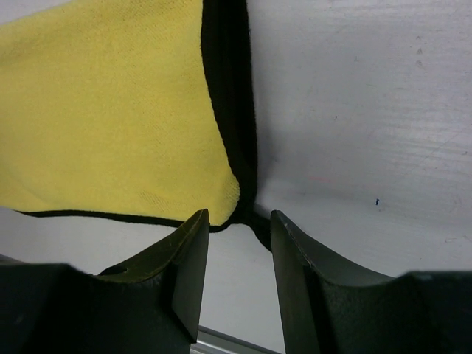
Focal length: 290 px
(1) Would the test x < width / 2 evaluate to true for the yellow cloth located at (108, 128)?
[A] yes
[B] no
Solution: A
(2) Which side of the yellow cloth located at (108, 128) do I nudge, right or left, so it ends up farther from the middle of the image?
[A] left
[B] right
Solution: B
